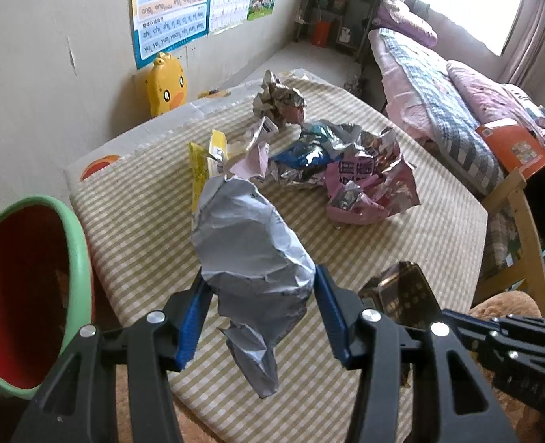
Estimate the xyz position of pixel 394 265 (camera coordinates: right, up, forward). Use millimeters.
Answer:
(86, -32, 154)

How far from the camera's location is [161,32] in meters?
0.491

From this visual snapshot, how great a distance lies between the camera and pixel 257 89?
39.8cm

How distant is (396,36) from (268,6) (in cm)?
87.5

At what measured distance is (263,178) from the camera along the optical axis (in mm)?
239

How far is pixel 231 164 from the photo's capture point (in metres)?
0.222

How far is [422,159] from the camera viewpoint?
1.272 feet

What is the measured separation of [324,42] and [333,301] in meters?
2.510

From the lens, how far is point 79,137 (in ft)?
1.371

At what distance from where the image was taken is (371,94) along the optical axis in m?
1.308

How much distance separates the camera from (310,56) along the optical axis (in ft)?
5.497

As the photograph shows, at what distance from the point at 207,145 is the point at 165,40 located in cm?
54.4

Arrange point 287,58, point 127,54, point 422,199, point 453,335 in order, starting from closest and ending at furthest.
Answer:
point 453,335
point 422,199
point 127,54
point 287,58

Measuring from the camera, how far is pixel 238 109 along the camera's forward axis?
357mm

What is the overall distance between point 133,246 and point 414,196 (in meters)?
0.342

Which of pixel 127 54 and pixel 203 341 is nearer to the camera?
pixel 203 341

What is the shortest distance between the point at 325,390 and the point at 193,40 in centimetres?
97.6

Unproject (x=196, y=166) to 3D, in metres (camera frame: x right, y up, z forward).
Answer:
(-0.082, 0.059, 0.248)

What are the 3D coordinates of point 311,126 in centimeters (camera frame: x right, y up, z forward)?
(5.1, 12.1, 29.4)

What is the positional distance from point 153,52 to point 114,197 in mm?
559

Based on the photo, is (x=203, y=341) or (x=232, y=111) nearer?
(x=203, y=341)

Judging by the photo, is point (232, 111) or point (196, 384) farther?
point (232, 111)

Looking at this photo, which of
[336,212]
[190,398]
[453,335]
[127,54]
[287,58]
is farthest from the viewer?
[287,58]
